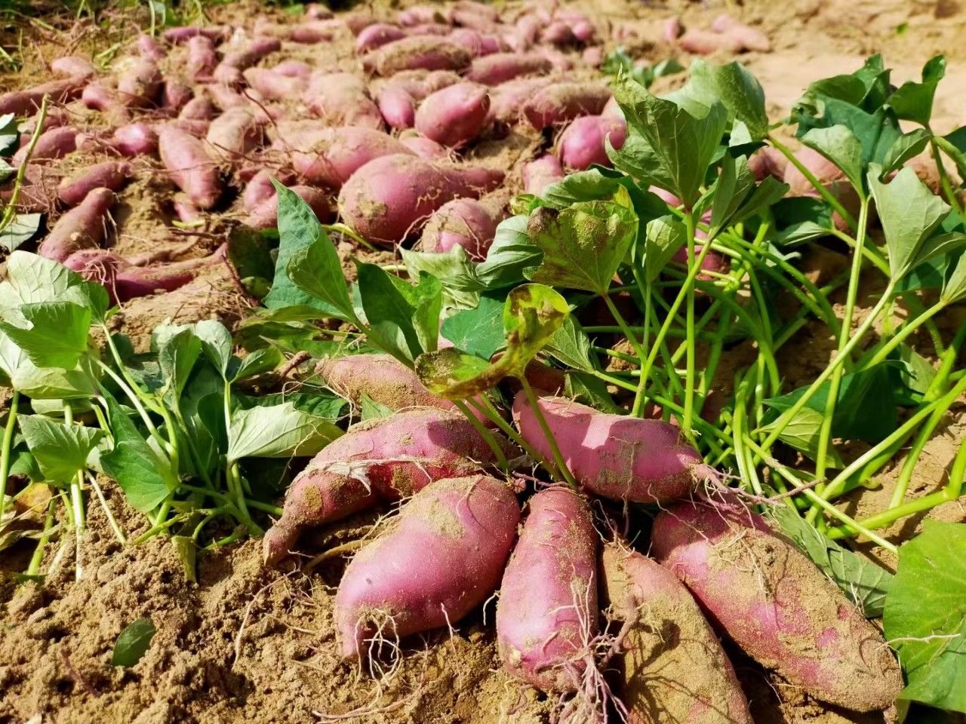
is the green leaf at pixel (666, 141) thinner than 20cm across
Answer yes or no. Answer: Yes
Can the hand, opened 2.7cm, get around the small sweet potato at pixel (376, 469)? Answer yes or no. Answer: No
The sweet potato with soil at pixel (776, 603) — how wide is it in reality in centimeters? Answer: 6.4
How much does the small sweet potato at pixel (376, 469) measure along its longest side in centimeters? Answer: 15.4
